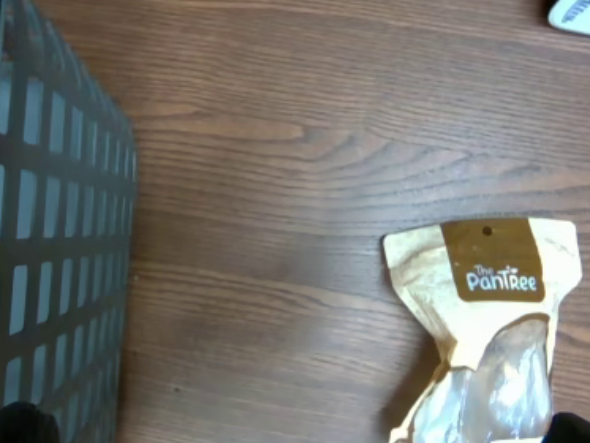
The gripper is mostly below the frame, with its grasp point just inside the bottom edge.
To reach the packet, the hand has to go right.
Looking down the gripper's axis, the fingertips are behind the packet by 26.0 centimeters.
